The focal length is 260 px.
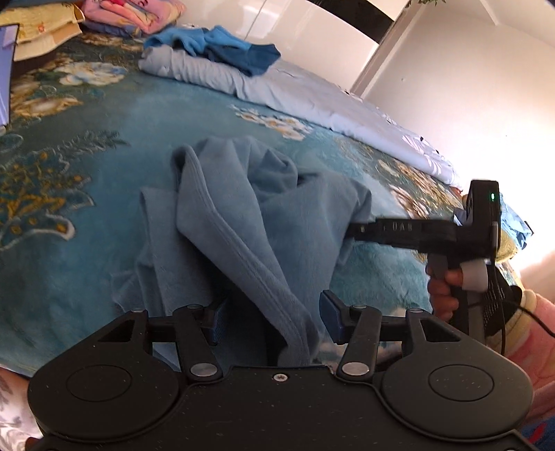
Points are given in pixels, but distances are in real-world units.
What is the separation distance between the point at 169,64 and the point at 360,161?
0.538m

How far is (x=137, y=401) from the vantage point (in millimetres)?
43

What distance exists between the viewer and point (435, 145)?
2358mm

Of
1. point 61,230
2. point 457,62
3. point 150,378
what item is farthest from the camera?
point 457,62

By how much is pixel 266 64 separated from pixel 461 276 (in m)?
0.722

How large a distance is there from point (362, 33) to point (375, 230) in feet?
7.293

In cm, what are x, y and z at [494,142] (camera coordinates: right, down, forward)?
(199.2, -84.7, 171.6)

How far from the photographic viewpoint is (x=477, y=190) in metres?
0.197

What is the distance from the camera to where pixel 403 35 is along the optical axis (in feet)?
8.661

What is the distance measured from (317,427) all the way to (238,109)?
23.92 inches

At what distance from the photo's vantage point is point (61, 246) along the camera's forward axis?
154 mm

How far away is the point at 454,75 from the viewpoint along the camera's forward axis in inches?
80.75

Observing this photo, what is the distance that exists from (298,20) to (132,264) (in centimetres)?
208.7

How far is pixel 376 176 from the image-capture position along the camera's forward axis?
618mm

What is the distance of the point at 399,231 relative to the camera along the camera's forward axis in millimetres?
232

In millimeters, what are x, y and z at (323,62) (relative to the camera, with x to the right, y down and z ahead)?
(339, -1402, 1796)

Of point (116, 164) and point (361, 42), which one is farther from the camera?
point (361, 42)

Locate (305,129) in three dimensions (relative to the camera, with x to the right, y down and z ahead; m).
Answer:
(0.058, -0.263, 0.630)

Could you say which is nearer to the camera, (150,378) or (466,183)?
(150,378)

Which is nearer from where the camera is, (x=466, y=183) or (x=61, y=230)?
(x=61, y=230)

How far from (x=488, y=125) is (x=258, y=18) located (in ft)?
7.420

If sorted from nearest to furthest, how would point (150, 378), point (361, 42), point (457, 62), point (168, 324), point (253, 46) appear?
point (150, 378), point (168, 324), point (253, 46), point (361, 42), point (457, 62)

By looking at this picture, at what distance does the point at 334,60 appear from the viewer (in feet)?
5.895
